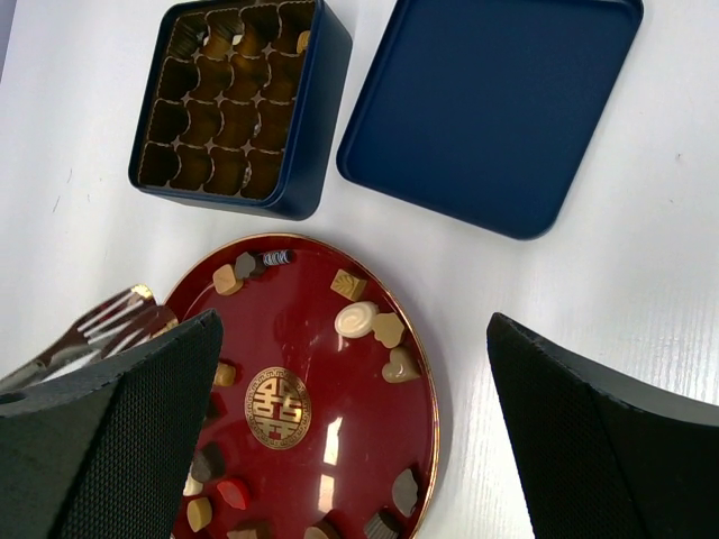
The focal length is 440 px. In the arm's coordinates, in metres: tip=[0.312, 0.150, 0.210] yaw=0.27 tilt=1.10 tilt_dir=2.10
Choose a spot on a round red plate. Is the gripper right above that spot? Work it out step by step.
Round red plate: at (373, 429)
Where the gripper would land: (474, 333)
Offset right in the picture ≈ -0.079 m
Offset up in the picture ≈ -0.075 m
Picture right, in the arm's axes = (cos(yaw), sin(yaw)) = (cos(0.27), sin(0.27)) = (0.964, 0.267)
Picture up, in the arm's axes = (-sin(yaw), cos(yaw)) = (-0.267, 0.964)
Move = offset right * picture right + offset up * picture up = -0.079 * (0.964, 0.267) + (-0.075) * (-0.267, 0.964) = (-0.056, -0.093) m
Goal = tip + move = (0.312, 0.150) + (-0.056, -0.093) = (0.256, 0.057) m
Length of the move = sqrt((-0.056)^2 + (-0.093)^2) = 0.109 m
Lined up (within 0.02 m)? 0.109 >= 0.02, so no
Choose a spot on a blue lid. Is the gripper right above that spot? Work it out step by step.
Blue lid: at (485, 92)
Where the gripper would land: (474, 333)
Offset right in the picture ≈ 0.017 m
Offset up in the picture ≈ 0.185 m
Picture right, in the arm's axes = (cos(yaw), sin(yaw)) = (cos(0.27), sin(0.27)) = (0.964, 0.267)
Picture up, in the arm's axes = (-sin(yaw), cos(yaw)) = (-0.267, 0.964)
Move = offset right * picture right + offset up * picture up = 0.017 * (0.964, 0.267) + 0.185 * (-0.267, 0.964) = (-0.033, 0.183) m
Goal = tip + move = (0.312, 0.150) + (-0.033, 0.183) = (0.279, 0.333) m
Length of the move = sqrt((-0.033)^2 + 0.183^2) = 0.186 m
Lined up (within 0.02 m)? 0.186 >= 0.02, so no
